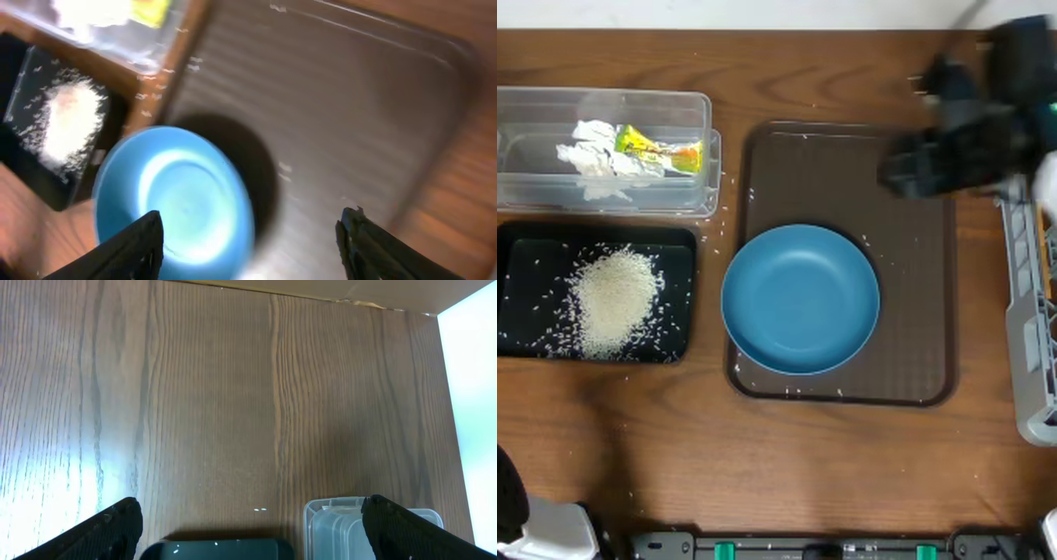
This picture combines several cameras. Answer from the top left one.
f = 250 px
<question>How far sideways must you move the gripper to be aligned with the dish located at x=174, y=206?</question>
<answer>Should be 9.2 cm left.</answer>
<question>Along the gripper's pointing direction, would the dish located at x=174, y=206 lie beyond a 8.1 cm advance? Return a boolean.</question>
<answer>true</answer>
